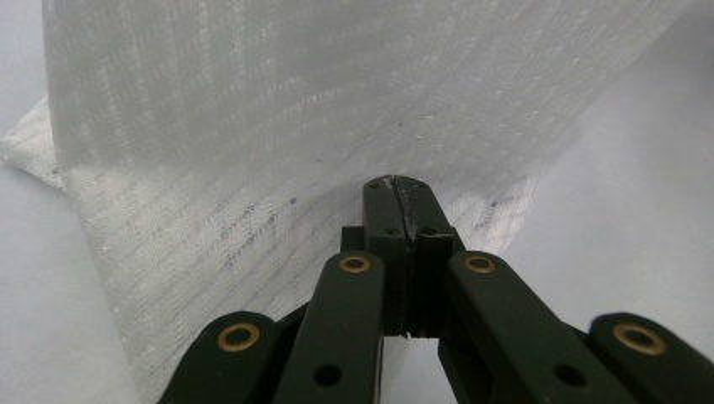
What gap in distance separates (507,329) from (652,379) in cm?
2.0

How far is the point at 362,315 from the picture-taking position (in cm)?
6.2

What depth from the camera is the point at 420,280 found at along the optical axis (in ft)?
0.277

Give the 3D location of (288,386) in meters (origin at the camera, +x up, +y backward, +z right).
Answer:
(-0.024, -0.048, -0.009)

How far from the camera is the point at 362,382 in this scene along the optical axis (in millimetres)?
49

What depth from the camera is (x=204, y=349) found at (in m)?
0.057

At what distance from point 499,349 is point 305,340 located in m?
0.029

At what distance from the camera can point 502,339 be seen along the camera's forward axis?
0.182 feet

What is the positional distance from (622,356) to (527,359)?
1.7 cm

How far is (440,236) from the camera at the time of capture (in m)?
0.082

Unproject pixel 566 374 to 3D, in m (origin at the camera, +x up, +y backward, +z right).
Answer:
(-0.024, -0.051, 0.029)

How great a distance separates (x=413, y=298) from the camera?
0.086 metres

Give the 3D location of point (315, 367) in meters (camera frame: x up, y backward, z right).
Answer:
(-0.023, -0.051, -0.006)

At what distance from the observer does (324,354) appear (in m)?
0.053

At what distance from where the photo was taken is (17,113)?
0.446 ft

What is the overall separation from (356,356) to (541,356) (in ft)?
0.088
